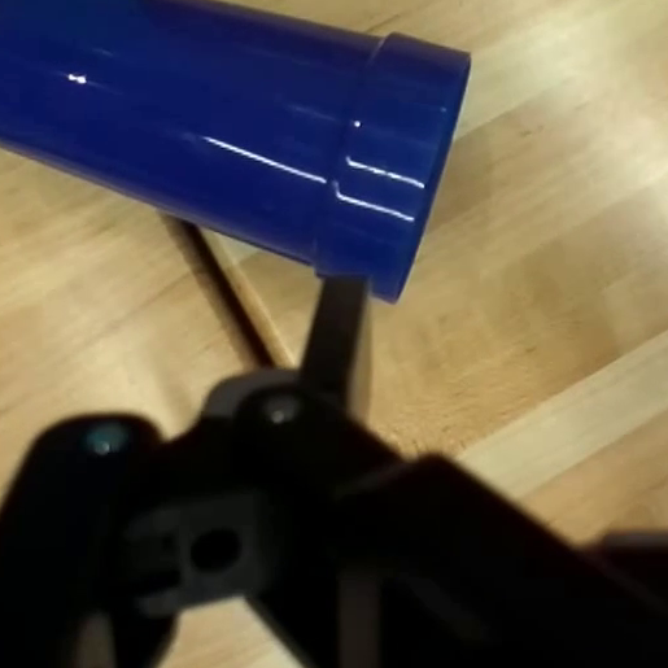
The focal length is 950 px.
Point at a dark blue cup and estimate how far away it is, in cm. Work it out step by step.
Location: (256, 118)
Endpoints: (170, 212), (236, 6)
Apparent span = sqrt((236 - 170)^2 + (212 - 6)^2) = 216 px
Real span ≈ 6.9 cm
Distance = focal length * real span / apparent span = 950 * 6.9 / 216 = 30.3 cm
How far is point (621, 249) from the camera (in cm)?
37.3
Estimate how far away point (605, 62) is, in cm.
37.6
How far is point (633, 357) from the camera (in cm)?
37.1
